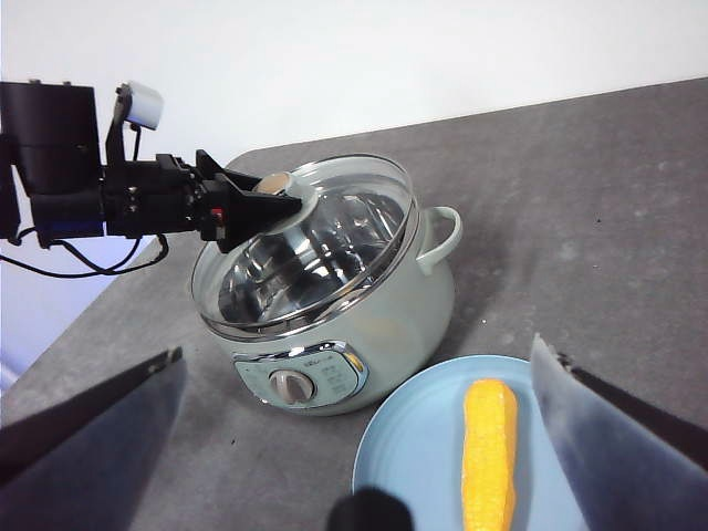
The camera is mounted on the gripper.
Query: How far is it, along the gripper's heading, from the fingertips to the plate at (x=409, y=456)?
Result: 8.7 in
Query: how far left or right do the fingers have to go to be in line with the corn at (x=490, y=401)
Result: 4.0 in right
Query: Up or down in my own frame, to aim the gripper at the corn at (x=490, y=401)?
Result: down
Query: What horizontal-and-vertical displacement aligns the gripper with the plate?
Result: 1.6 in right; 9.2 in down
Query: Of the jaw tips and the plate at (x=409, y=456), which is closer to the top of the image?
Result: the jaw tips
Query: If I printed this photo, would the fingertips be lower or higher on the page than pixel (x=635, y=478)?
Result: higher
